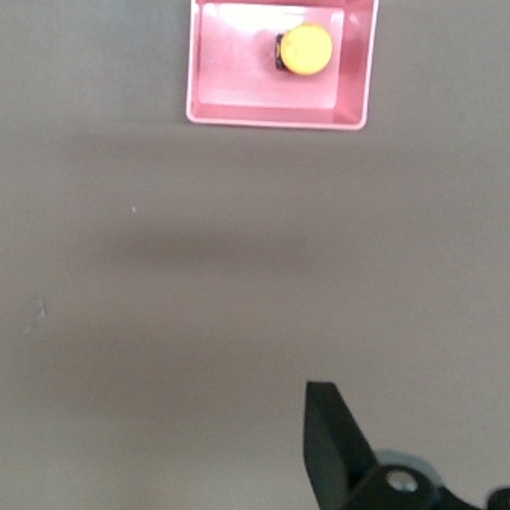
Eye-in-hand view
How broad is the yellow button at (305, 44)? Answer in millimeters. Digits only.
40

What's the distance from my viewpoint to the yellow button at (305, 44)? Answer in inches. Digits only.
17.5

